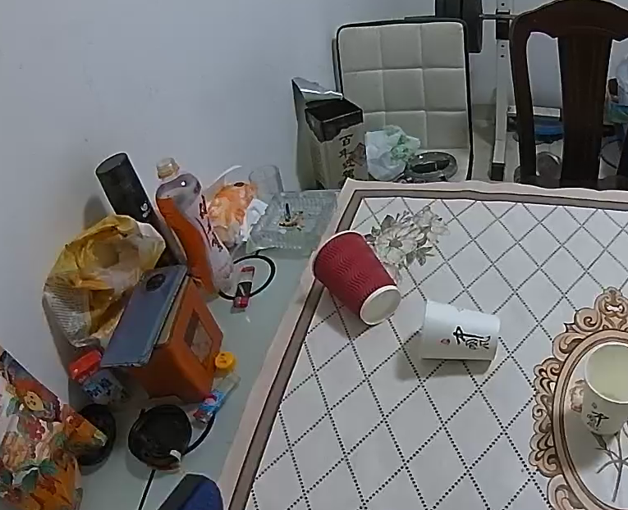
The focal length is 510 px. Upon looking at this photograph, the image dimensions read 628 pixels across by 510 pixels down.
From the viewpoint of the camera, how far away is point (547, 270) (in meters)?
0.66

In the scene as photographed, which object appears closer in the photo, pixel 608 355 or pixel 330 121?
pixel 608 355

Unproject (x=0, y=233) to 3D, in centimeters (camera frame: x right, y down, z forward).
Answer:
(-39.8, -4.2, 54.5)

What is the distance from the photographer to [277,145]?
4.096 ft

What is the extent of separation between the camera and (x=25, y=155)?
0.57 metres

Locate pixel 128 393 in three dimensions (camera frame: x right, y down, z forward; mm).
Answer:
(-273, 184, 670)

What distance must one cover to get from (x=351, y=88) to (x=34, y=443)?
4.476ft

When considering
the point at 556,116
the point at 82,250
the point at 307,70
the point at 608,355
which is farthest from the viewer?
the point at 556,116

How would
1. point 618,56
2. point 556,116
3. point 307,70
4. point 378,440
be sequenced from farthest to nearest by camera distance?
point 556,116, point 618,56, point 307,70, point 378,440

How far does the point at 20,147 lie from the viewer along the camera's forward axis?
564 millimetres

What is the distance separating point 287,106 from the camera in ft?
4.22

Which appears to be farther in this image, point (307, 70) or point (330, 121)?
point (307, 70)

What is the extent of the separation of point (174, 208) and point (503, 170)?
178.9 centimetres

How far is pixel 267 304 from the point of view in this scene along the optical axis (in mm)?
751

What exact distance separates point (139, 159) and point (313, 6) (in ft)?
2.73

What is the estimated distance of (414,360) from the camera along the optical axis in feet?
1.97

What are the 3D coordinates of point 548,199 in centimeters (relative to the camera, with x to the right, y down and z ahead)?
(38.7, -10.2, 77.7)

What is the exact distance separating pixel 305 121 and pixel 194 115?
0.47 m

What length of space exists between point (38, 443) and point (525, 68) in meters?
1.34

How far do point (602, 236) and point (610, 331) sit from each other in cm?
19.3

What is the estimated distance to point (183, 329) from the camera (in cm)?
60.8

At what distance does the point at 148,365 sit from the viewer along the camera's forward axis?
59.1 centimetres

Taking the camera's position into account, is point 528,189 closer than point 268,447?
No
